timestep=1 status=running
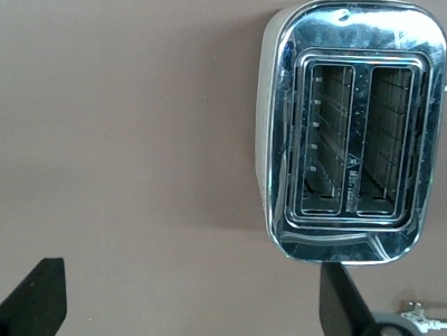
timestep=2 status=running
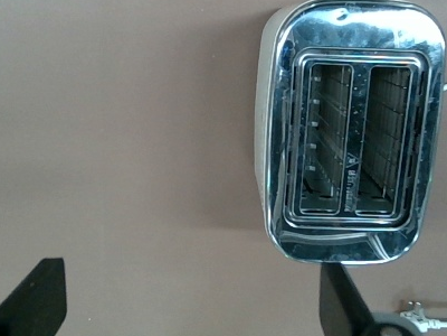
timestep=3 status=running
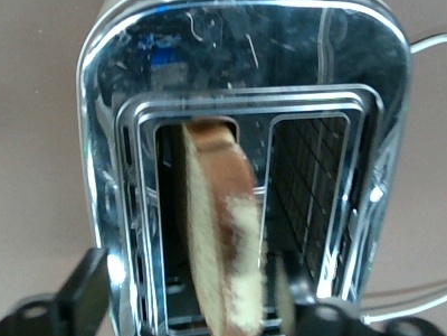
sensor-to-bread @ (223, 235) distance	7 inches
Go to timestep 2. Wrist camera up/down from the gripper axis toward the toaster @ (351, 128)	up
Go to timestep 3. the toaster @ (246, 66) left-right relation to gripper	right
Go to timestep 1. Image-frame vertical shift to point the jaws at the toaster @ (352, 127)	up
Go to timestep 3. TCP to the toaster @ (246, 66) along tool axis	1 inch
